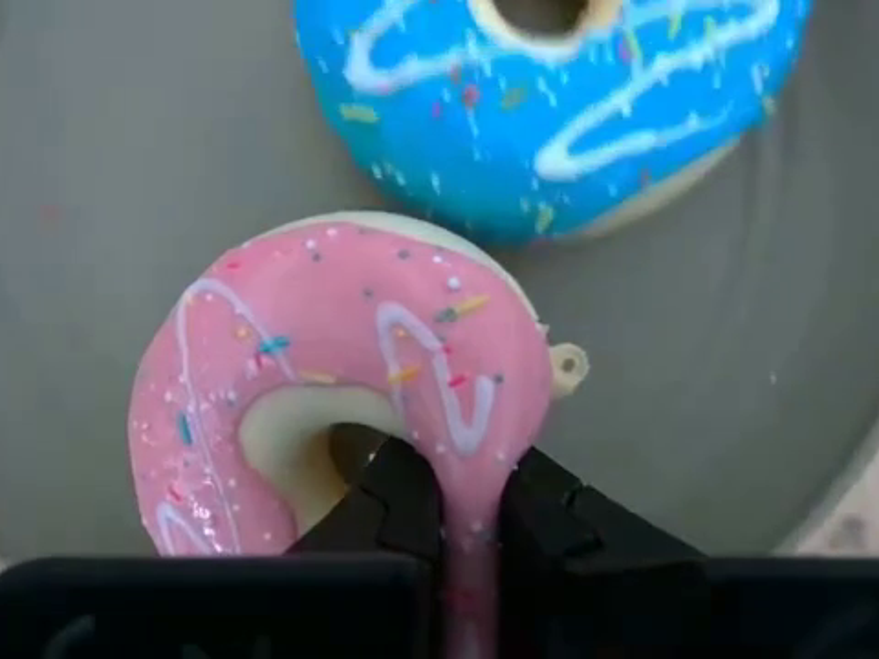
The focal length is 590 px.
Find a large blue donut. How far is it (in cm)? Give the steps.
Location: (553, 101)
Edge pixels: (328, 120), (759, 120)
Apparent span = 759 − 328 = 431 px
Real span ≈ 7.2 cm
Depth = focal length × real span / apparent span = 590 × 7.2 / 431 = 9.9 cm
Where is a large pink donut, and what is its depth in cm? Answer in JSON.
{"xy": [343, 376], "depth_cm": 8.6}
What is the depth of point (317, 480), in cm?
10.0
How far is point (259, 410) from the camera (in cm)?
9.1
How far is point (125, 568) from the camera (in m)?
0.035
